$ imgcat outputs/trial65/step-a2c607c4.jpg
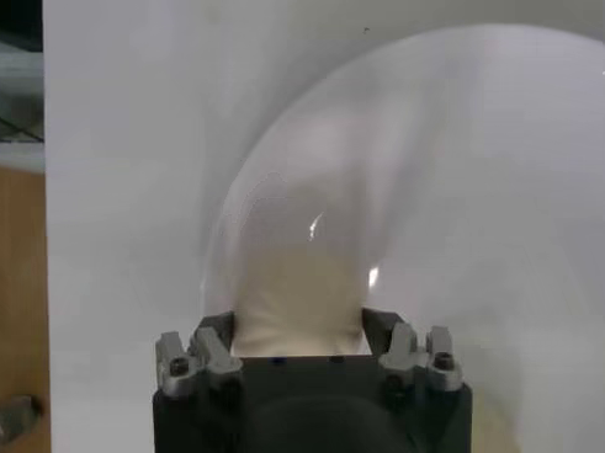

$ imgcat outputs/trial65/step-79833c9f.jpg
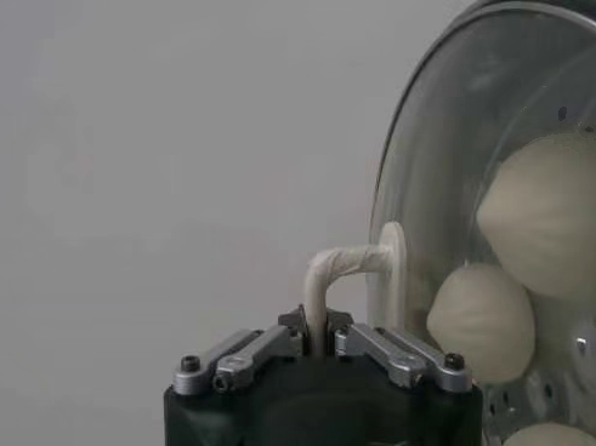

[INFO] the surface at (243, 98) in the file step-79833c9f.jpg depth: 19.7 inches
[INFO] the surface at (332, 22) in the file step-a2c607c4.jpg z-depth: 9.9 inches
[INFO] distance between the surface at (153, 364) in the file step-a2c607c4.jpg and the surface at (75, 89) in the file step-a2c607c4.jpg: 7.3 inches
